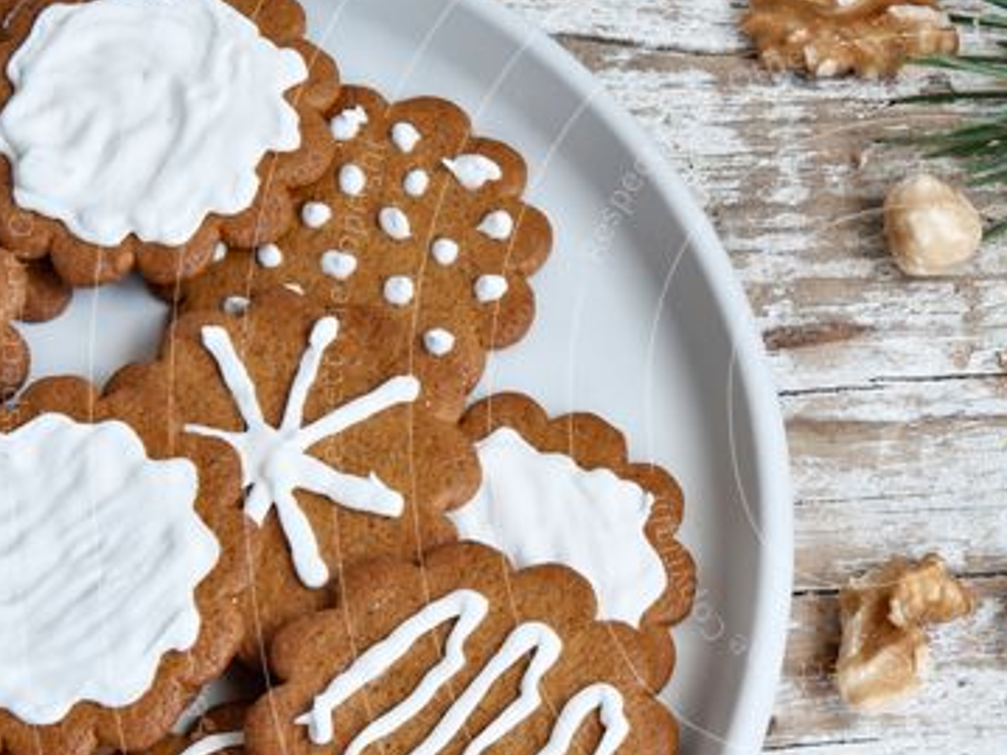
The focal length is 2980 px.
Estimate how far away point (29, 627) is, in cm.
41.2
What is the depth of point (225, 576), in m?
0.416
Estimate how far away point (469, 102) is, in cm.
44.4
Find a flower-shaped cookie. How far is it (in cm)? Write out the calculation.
Position in the image: (464, 739)
Endpoints: (245, 728), (677, 745)
Apparent size = √((677 - 245)² + (745 - 728)²) = 432 px
Actual size ≈ 6.0 cm
Distance = focal length · actual size / apparent size = 2980 · 6.0 / 432 = 41.4 cm
